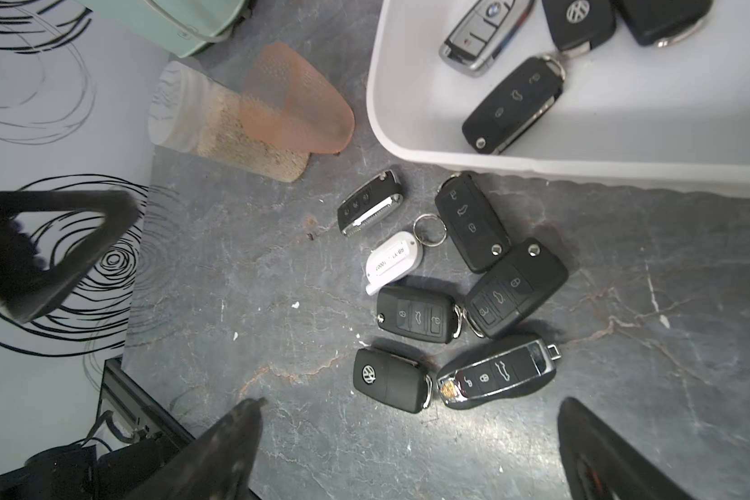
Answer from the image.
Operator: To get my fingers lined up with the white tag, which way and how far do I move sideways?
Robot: left by 16 mm
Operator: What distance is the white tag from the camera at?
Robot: 241 mm
